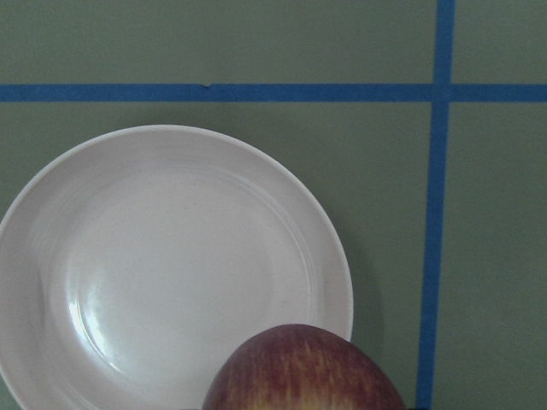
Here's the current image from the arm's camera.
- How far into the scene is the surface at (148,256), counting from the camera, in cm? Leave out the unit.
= 23.1
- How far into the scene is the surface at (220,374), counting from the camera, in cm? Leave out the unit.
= 16.8
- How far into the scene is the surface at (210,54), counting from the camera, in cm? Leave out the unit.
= 22.3
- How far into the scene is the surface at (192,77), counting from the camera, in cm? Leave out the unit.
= 22.5
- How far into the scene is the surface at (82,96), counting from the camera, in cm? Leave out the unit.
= 22.6
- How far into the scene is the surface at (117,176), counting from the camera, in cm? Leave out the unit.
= 22.3
